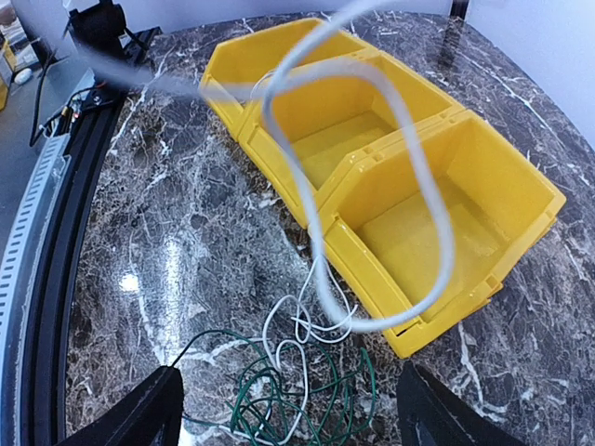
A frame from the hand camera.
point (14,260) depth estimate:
10.4 inches
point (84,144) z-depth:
14.3 inches
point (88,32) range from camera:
13.3 inches
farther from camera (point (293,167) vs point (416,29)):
point (416,29)
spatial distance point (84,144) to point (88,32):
6.6 inches
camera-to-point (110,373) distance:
8.2 inches
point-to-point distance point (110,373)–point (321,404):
6.6 inches
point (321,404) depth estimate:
7.8 inches
